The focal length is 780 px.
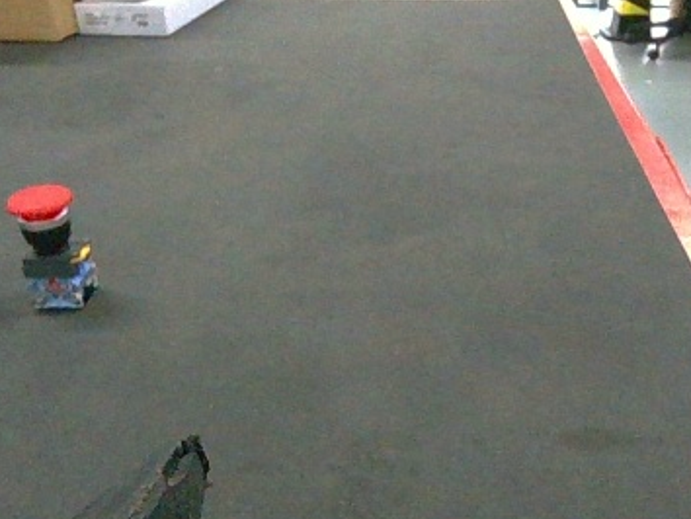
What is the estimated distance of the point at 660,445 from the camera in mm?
393

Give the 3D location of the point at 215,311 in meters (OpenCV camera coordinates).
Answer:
(-0.085, 0.035, 0.532)

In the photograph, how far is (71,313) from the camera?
54.1 centimetres

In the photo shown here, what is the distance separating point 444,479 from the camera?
1.257 ft

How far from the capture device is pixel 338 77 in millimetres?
1009

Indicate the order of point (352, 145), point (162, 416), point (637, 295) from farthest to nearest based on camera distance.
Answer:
1. point (352, 145)
2. point (637, 295)
3. point (162, 416)

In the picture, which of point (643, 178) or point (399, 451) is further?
point (643, 178)

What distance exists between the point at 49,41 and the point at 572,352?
0.983 meters

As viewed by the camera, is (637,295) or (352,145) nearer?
(637,295)

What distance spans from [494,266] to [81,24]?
35.05 inches

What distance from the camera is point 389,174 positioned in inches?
28.85

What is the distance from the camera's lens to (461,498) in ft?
1.220

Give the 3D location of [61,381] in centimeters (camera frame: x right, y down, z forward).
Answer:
(-16.3, 7.2, 47.6)

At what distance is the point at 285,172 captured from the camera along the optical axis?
74.7 cm

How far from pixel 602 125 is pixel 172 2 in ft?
2.309

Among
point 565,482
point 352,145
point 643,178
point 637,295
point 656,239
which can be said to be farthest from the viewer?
point 352,145

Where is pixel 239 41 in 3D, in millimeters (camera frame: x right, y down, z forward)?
(-151, -314, 1169)

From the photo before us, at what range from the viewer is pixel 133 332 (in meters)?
0.516

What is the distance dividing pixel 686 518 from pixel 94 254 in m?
0.452

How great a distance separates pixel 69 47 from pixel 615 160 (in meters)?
0.800

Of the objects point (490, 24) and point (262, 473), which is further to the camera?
point (490, 24)

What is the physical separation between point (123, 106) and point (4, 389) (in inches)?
20.74

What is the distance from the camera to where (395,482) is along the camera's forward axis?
38.4 centimetres
